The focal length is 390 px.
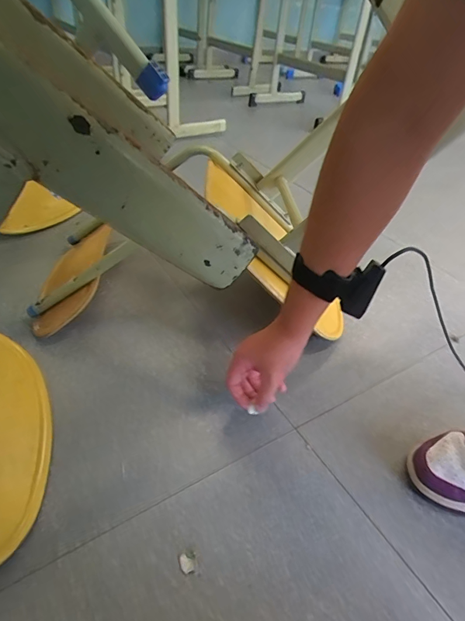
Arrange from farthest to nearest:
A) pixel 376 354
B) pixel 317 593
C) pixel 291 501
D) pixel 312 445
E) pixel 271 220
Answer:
pixel 271 220
pixel 376 354
pixel 312 445
pixel 291 501
pixel 317 593

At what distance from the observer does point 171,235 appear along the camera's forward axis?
242 millimetres

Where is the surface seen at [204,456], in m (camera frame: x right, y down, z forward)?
(-0.037, 0.197, 0.518)

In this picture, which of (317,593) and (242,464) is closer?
(317,593)

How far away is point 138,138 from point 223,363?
1.211 ft

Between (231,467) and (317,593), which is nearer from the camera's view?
(317,593)

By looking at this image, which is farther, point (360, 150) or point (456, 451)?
point (456, 451)

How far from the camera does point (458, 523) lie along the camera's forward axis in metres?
0.482

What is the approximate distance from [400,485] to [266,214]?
56.8 cm

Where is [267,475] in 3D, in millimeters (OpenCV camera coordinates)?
(46, 216, 508)

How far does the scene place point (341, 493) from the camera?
0.496m

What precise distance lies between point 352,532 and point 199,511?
0.185 metres

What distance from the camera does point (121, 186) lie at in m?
0.210

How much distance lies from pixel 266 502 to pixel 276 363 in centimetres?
17.1

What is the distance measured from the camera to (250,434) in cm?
55.7

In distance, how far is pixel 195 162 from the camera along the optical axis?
2.550 feet

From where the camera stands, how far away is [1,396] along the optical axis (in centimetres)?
53.0

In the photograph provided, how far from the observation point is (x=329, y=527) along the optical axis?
464 mm

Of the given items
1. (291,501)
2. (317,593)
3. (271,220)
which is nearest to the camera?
(317,593)

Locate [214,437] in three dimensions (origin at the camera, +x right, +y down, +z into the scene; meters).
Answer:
(-0.025, 0.179, 0.546)

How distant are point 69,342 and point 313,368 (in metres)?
0.428

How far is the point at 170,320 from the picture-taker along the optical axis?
742 mm

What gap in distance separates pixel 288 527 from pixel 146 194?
41.9 cm
